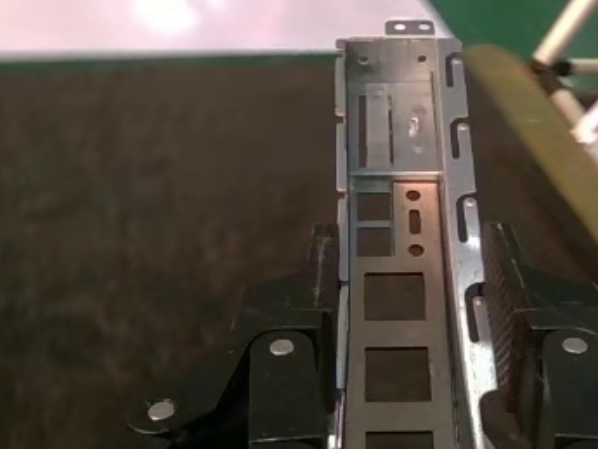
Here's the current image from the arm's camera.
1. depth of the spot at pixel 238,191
306 millimeters
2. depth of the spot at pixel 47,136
293 millimeters
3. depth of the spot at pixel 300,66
374 millimeters
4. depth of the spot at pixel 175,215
289 millimeters
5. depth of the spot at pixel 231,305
270 millimeters
